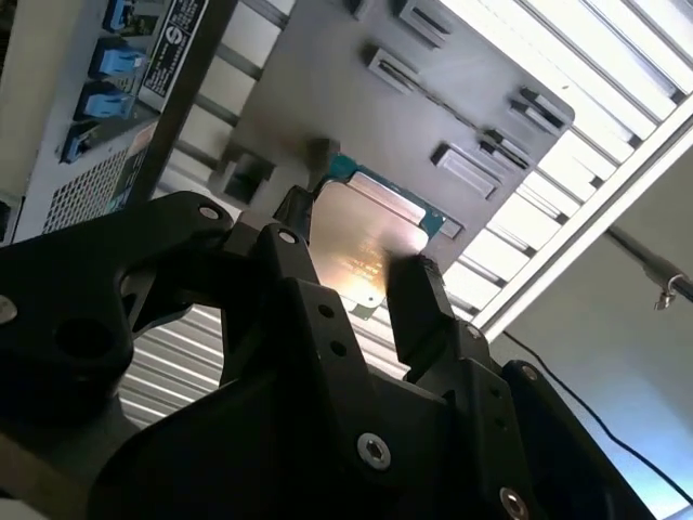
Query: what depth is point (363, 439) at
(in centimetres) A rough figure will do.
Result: Around 6 centimetres.
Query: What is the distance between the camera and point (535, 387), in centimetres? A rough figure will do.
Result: Around 11 centimetres.
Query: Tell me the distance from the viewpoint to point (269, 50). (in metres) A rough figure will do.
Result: Around 0.30 metres.
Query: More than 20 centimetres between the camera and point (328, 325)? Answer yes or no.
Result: No.
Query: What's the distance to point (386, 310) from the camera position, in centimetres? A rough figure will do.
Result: Around 42 centimetres.
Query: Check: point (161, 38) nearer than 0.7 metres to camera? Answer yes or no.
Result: Yes.
